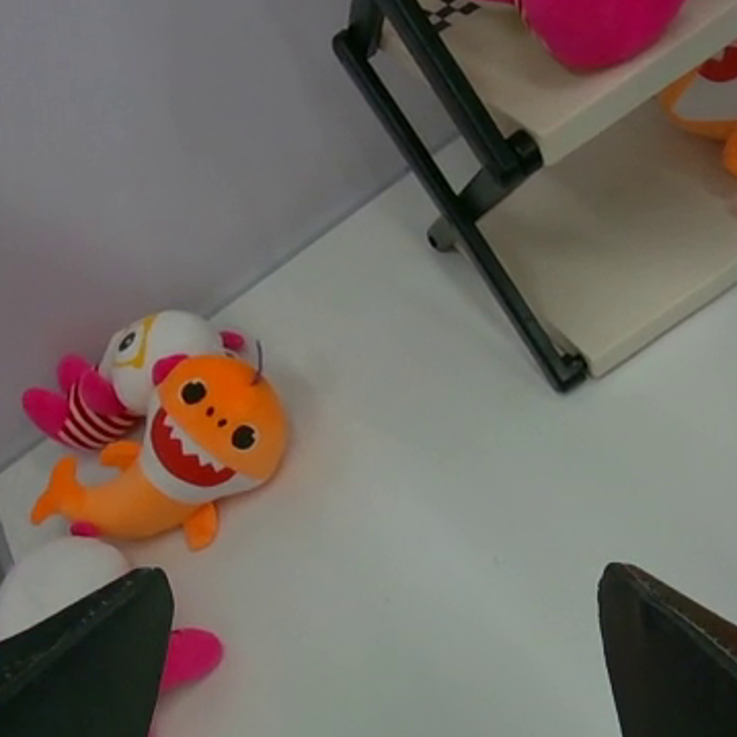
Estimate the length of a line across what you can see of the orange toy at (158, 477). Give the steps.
Actual size ≈ 19.5 cm
Opposite edges: (101, 535), (261, 375)
Apparent size = √((261 - 101)² + (535 - 375)²) = 226 px
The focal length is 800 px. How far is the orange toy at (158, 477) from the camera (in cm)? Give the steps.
Depth = focal length × actual size / apparent size = 800 × 19.5 / 226 = 69.0 cm
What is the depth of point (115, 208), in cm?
74.4
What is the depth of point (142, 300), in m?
0.82
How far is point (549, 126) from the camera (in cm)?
45.0
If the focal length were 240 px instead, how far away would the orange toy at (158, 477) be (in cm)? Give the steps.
Depth = focal length × actual size / apparent size = 240 × 19.5 / 226 = 20.7 cm
